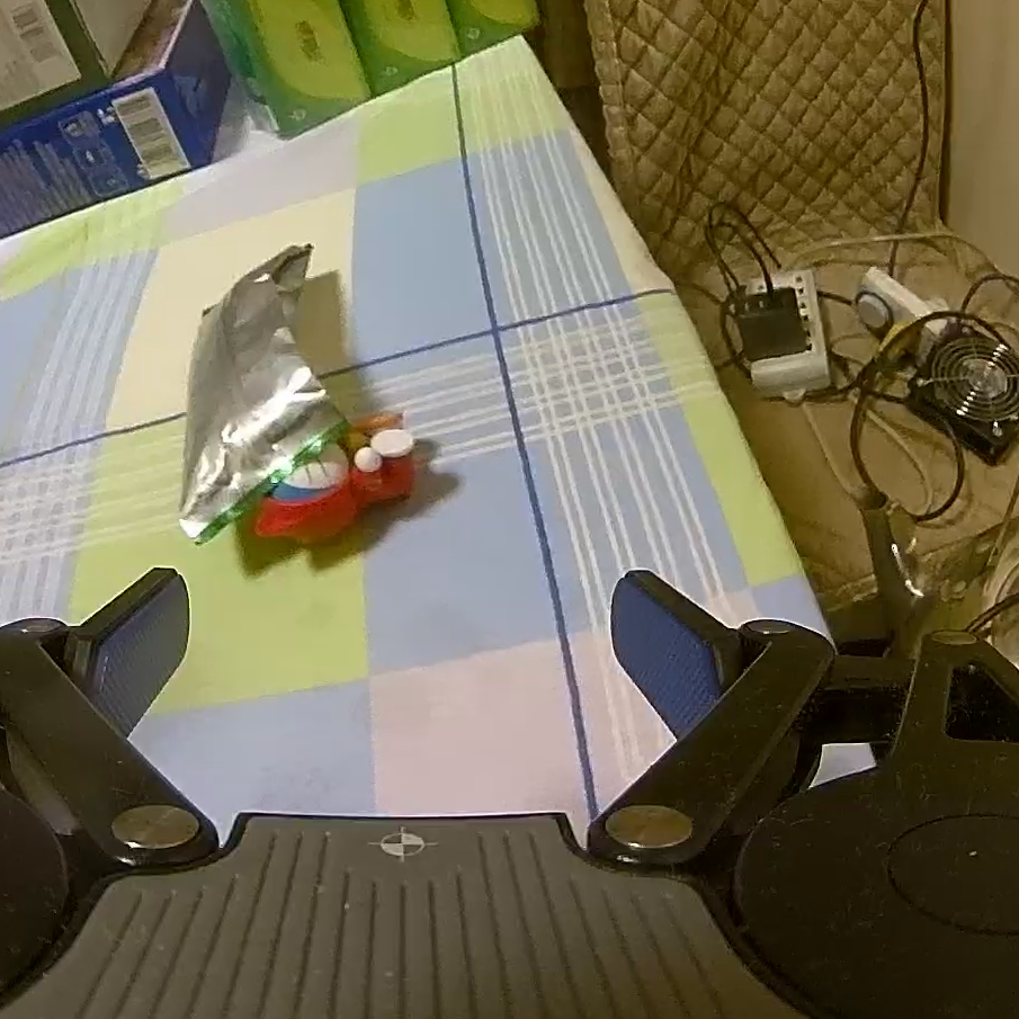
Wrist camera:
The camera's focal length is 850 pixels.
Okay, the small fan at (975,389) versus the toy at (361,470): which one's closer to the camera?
the toy

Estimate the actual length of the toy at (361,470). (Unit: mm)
66 millimetres

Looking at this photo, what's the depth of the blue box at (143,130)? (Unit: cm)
60.6 centimetres

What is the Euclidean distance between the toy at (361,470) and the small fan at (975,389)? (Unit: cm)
60.8 centimetres

